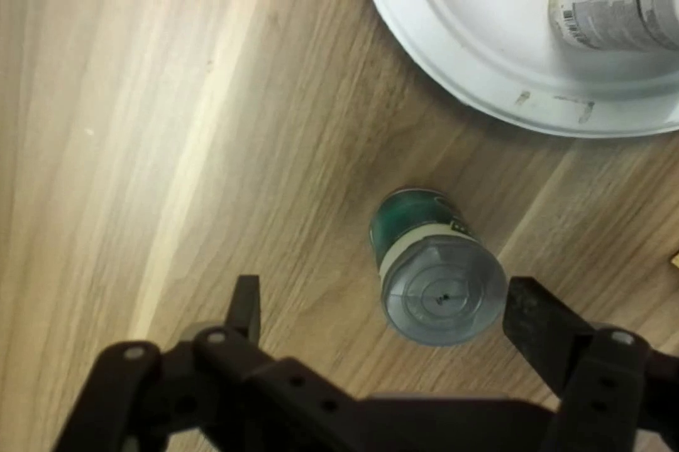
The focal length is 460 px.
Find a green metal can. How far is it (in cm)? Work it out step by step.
Location: (442, 275)
Endpoints: (383, 304), (473, 234)
Span in the image = sqrt((473 - 383)**2 + (304 - 234)**2) = 114 px
True span ~ 4.2 cm
Depth = focal length * true span / span in the image = 460 * 4.2 / 114 = 16.9 cm
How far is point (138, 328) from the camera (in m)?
0.27
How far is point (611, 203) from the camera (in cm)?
21.7
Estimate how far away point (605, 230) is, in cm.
22.2
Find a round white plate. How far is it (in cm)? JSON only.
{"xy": [568, 91], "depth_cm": 18.4}
